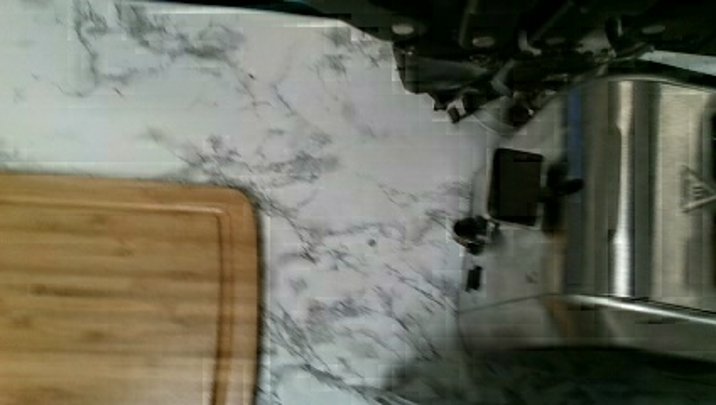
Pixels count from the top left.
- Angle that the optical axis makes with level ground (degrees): 74
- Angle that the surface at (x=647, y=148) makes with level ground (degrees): 21
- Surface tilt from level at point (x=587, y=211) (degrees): 45
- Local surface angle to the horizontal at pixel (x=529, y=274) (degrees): 82
